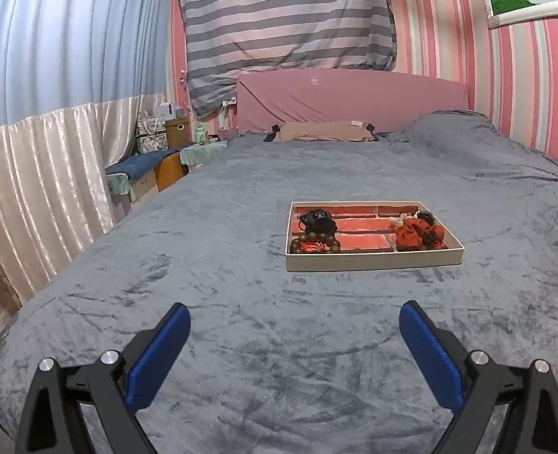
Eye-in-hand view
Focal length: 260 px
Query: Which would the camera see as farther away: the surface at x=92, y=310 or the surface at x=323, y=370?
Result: surface at x=92, y=310
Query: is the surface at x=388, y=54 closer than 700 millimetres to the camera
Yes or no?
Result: no
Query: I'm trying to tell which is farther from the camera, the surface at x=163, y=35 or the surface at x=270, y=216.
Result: surface at x=163, y=35
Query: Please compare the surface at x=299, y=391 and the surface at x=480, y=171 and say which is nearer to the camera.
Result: surface at x=299, y=391
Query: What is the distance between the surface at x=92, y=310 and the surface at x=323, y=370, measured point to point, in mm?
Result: 378
